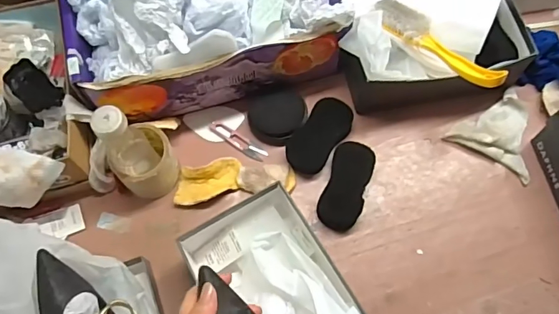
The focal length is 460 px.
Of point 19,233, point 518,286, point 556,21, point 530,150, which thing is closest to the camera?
point 19,233

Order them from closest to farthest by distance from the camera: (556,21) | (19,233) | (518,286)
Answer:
(19,233)
(518,286)
(556,21)

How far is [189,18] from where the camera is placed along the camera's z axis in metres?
0.613

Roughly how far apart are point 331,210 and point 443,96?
26.7 centimetres

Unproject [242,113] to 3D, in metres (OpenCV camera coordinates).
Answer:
(-0.062, -0.071, 0.749)

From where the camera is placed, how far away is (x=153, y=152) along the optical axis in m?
0.656

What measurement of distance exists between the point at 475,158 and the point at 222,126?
394 mm

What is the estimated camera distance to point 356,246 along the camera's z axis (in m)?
0.664

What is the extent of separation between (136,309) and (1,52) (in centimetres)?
46.7

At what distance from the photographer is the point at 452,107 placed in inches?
29.20

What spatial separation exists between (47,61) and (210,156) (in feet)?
1.027

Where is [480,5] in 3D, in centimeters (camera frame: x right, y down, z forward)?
(32.3, -24.3, 74.8)

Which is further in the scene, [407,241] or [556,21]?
[556,21]

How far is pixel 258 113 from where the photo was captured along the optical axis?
712 mm

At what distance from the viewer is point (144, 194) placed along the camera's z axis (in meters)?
0.671

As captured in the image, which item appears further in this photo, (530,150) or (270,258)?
(530,150)

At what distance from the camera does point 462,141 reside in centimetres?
70.7

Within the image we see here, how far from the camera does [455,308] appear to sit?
2.036 ft

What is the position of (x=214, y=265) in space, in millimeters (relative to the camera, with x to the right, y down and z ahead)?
(-91, 150, 634)

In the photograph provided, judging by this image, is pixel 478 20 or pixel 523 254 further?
pixel 478 20

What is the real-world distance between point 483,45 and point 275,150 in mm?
356

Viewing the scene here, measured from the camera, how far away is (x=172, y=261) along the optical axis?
0.667 meters

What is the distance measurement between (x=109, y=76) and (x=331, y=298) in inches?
16.21
